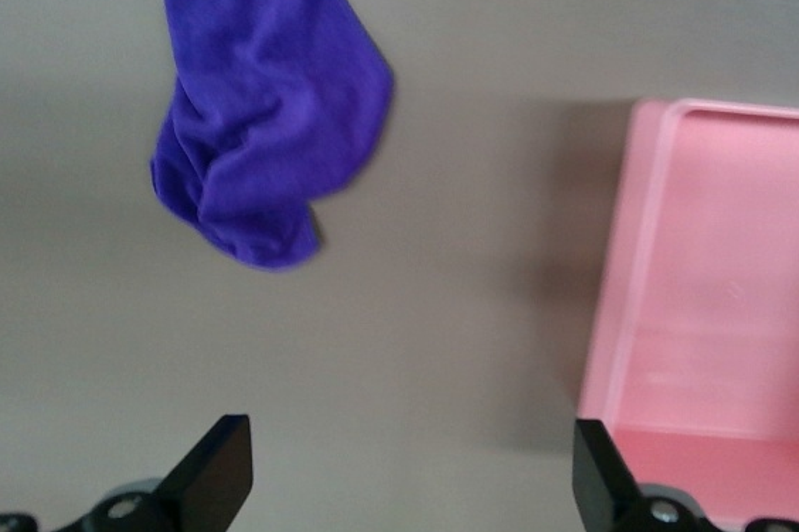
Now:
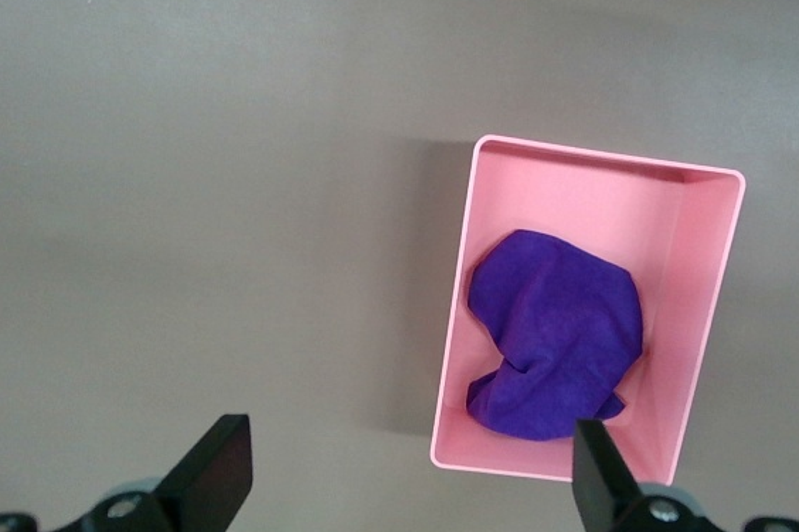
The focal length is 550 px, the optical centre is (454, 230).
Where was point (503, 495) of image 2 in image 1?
hidden
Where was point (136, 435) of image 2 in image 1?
hidden
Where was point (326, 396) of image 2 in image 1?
[439, 413]
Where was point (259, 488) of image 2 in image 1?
[365, 509]
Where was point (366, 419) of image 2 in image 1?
[486, 436]
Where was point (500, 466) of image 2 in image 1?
hidden
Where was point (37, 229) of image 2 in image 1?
[81, 236]
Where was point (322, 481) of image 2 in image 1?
[436, 501]
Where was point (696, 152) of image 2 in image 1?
out of view
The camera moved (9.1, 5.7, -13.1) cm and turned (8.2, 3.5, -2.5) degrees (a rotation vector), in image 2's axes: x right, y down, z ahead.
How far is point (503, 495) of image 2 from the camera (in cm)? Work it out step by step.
In image 1: hidden, so can't triangulate
Depth by eye ≈ 65.1 cm
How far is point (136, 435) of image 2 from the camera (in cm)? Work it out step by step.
In image 1: hidden, so can't triangulate
Depth by eye ≈ 62.8 cm
